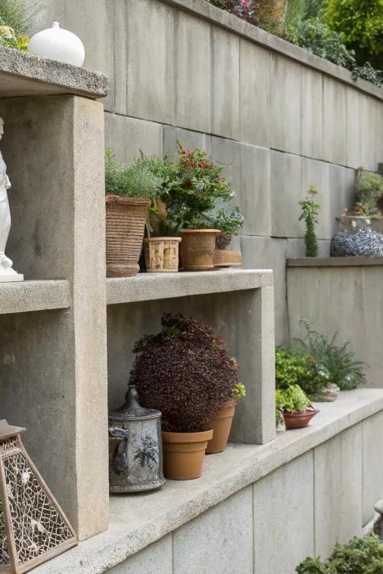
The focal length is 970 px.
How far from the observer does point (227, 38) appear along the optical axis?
5.17 meters

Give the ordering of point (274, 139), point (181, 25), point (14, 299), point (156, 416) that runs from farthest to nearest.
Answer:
1. point (274, 139)
2. point (181, 25)
3. point (156, 416)
4. point (14, 299)

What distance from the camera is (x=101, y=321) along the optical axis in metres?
3.02

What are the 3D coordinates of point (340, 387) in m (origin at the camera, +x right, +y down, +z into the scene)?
(0.90, 0.61, 5.93)

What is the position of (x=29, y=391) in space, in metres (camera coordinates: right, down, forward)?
(-0.50, 0.32, 2.97)

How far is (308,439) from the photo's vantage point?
4.55 m

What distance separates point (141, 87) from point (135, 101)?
9 centimetres

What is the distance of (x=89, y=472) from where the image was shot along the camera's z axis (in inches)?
116

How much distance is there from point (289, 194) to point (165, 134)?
1763 mm

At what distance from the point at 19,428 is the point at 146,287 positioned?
2.63 ft

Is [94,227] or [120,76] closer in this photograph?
[94,227]

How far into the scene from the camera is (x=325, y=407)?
535cm

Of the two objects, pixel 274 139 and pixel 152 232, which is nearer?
pixel 152 232

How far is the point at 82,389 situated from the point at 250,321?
4.96 ft

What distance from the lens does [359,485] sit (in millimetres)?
5422

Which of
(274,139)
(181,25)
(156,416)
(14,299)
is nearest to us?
(14,299)

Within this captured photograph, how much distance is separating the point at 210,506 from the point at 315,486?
4.25 feet

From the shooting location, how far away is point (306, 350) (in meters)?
6.05

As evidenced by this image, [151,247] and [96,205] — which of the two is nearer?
[96,205]

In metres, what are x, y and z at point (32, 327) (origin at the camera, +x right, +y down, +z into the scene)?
(-0.48, 0.12, 2.95)

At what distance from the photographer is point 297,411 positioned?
4.69 meters

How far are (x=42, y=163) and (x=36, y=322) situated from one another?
481 millimetres

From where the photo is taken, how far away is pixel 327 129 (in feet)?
22.1
